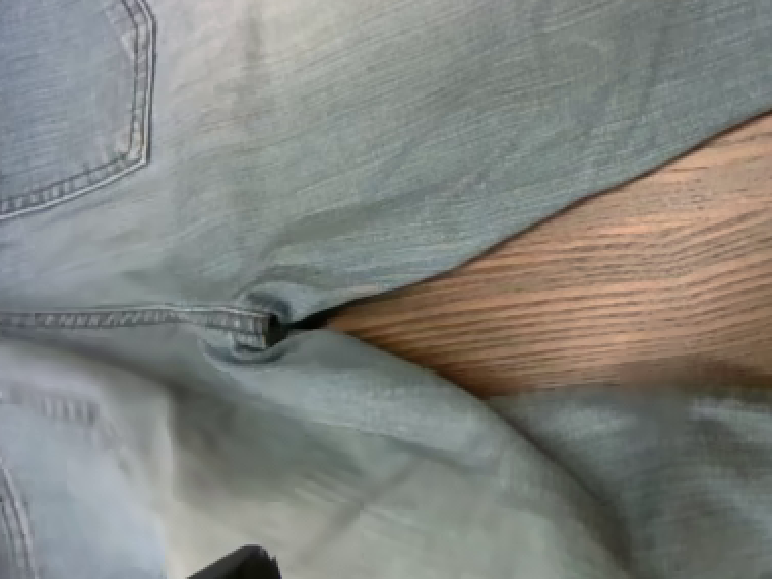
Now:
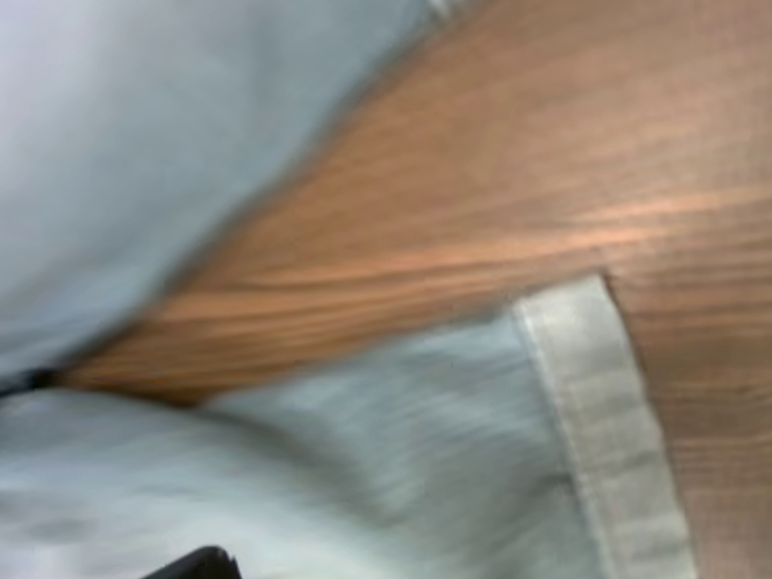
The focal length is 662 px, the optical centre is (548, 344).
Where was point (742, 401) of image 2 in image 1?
[667, 243]
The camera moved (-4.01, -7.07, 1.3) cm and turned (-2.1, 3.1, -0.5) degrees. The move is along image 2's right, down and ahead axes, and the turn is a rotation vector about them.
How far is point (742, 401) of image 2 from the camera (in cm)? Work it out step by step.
Match in image 1: (667, 243)
Lens distortion: small
Corrected for the turn = (667, 243) rotated by (2.1, -3.1, 0.5) degrees = (632, 220)
Shift in y = 220 - 401 = -181 px
Pixels from centre = 220 - 344 = -124 px
Depth = (focal length * move down - pixels from centre * move ahead) / shift = (662 * (-7.07) - (-124) * 1.3) / (-181) = (-4680.34 - (-161.2)) / (-181) = -4519.14 / (-181) = 25.0 cm
